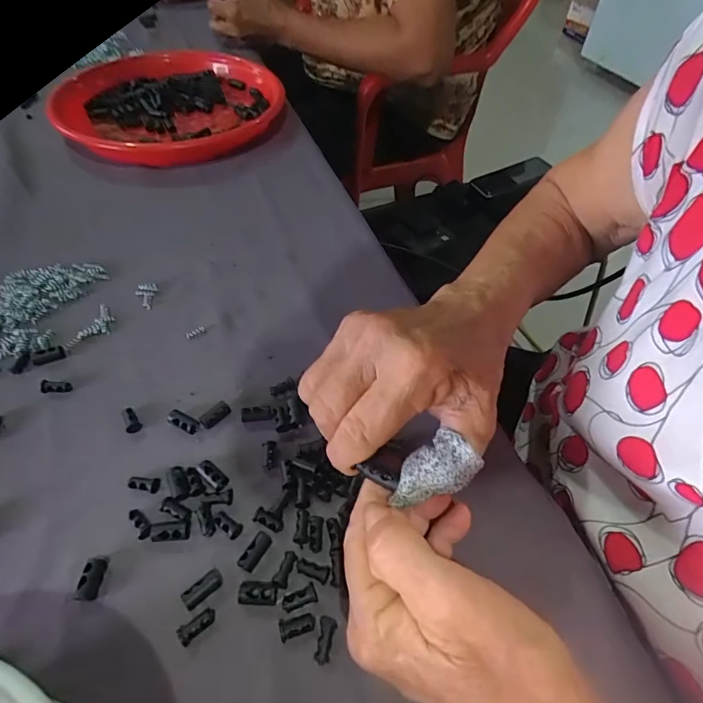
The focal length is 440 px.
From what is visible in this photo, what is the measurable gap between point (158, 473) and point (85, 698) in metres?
0.103

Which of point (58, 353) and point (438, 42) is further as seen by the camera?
point (438, 42)

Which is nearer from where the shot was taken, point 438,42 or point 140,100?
point 140,100

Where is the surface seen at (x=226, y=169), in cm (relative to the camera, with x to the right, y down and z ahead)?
(-12.7, -18.5, 45.0)

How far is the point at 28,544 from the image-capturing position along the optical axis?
0.231m

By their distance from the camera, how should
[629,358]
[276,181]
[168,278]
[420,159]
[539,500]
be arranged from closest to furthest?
[629,358] → [539,500] → [168,278] → [276,181] → [420,159]

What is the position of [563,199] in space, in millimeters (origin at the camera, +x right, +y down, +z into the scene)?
(148, -105, 309)

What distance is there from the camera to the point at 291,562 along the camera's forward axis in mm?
227

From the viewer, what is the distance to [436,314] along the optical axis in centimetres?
22.7

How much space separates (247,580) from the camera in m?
0.227

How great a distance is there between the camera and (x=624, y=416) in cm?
22.9

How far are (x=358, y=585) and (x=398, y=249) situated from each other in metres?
0.474

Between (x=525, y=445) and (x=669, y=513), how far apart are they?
0.439 ft

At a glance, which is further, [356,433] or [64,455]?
[64,455]

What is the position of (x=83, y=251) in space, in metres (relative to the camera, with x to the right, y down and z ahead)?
(-0.257, -0.096, 0.425)

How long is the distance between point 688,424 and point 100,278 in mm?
392

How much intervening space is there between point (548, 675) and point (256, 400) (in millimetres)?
208

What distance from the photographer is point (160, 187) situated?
430 mm

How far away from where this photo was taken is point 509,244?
0.292 m

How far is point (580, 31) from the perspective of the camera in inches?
78.94

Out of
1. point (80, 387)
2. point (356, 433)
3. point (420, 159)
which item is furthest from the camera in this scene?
point (420, 159)

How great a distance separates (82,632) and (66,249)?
349 mm

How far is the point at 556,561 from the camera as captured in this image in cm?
23.4
